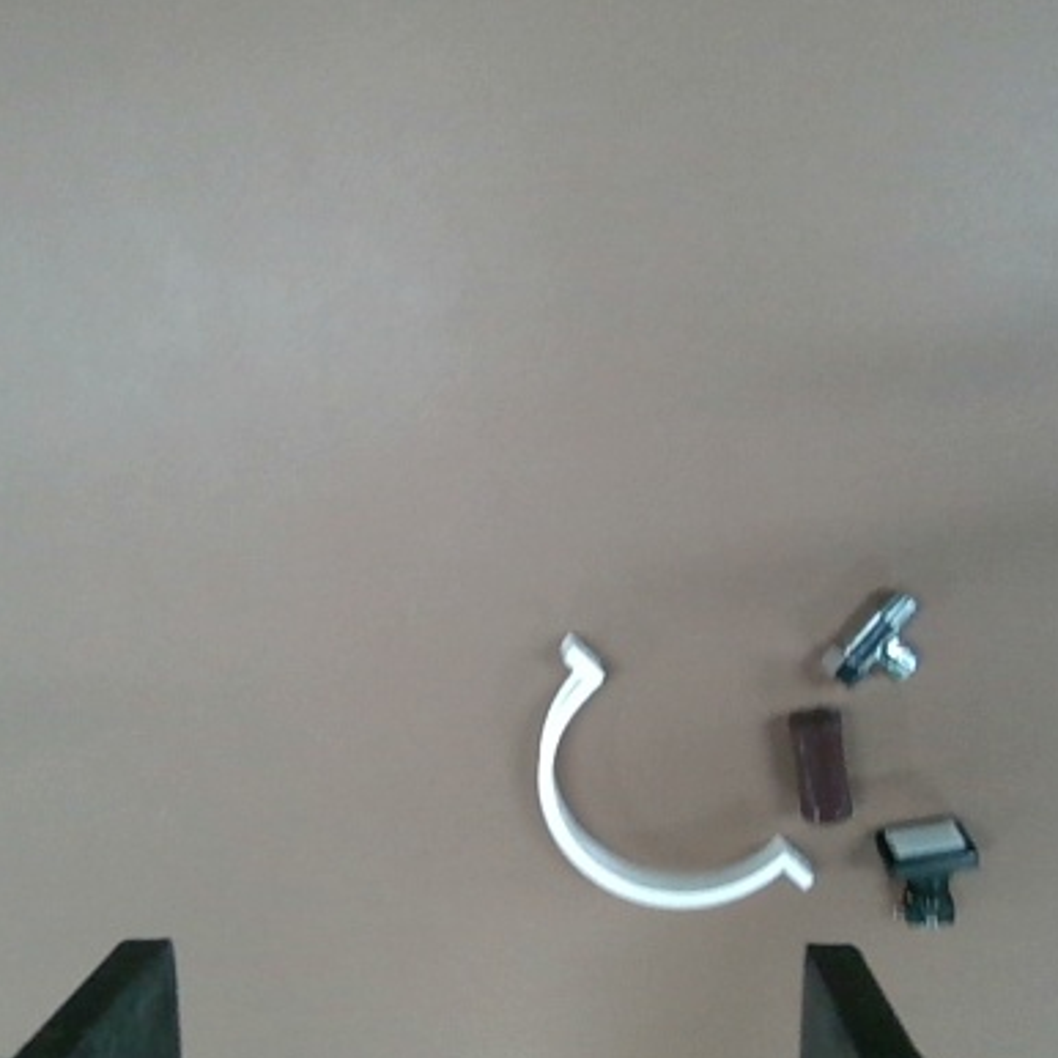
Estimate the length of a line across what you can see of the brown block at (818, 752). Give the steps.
Actual size ≈ 6.6 cm
Edges: (813, 708), (827, 822)
Size in the image = √((827 − 813)² + (822 − 708)²) = 115 px
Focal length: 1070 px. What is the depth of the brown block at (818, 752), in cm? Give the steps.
Distance from the camera = focal length × actual size ÷ size in the image = 1070 × 6.6 ÷ 115 = 61.4 cm
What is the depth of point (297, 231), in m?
0.55
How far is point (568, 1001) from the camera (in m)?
0.66
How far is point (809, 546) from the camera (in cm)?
58.6
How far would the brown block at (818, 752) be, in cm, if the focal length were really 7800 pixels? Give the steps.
Distance from the camera = focal length × actual size ÷ size in the image = 7800 × 6.6 ÷ 115 = 447.7 cm
